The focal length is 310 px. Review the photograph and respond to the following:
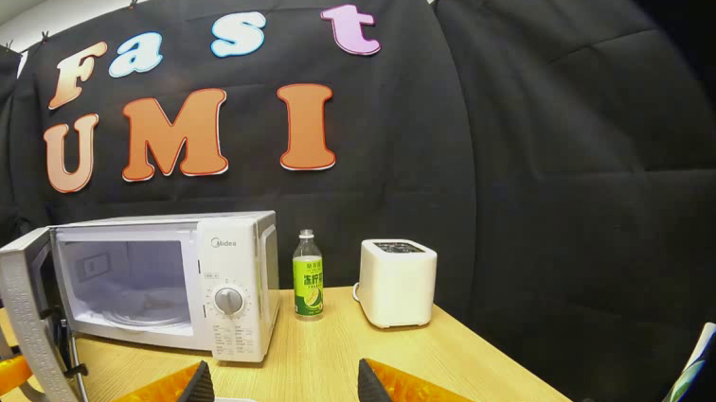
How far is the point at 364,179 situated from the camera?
88.1cm

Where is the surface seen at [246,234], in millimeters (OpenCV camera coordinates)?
(-142, 48, 367)

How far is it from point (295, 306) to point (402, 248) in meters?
0.294

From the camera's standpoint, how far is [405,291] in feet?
1.727

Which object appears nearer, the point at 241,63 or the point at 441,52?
the point at 241,63

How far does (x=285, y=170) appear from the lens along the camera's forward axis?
83.9 cm

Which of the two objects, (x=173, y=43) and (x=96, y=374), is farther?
(x=173, y=43)

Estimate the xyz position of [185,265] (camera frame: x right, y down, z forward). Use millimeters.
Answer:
(-246, 104, 374)

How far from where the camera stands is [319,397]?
0.307 metres

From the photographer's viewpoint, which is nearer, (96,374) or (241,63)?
(96,374)

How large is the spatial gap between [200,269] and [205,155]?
53.9 centimetres

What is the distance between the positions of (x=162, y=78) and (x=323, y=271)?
88.2 centimetres

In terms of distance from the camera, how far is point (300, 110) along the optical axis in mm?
851

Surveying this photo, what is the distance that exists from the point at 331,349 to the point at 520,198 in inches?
27.63

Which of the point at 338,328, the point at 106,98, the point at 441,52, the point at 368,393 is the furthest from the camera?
the point at 441,52

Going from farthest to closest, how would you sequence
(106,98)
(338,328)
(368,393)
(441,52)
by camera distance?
(441,52)
(106,98)
(338,328)
(368,393)

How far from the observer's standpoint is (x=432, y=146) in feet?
3.019

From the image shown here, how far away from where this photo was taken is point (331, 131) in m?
0.867

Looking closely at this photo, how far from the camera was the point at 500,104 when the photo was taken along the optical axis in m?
0.848

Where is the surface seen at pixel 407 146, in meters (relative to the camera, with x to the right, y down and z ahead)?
(0.157, -0.189, 0.907)

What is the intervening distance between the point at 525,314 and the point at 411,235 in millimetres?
458

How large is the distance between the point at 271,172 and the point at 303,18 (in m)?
0.642

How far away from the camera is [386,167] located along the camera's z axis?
89.4 centimetres
